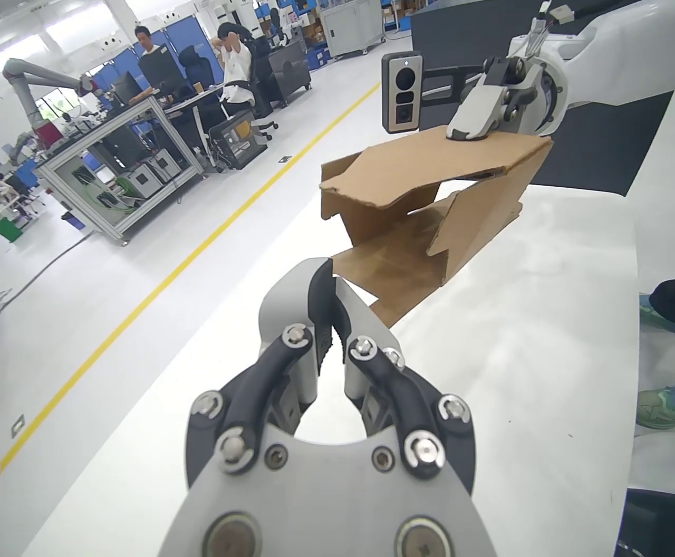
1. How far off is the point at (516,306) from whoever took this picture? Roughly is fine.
About 32 cm.
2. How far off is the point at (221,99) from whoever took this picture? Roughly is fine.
About 267 cm.
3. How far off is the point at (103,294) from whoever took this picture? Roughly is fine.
About 198 cm.
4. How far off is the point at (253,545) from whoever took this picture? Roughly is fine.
About 5 cm.
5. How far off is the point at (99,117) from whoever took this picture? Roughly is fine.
About 232 cm.
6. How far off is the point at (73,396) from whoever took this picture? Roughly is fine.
About 140 cm.
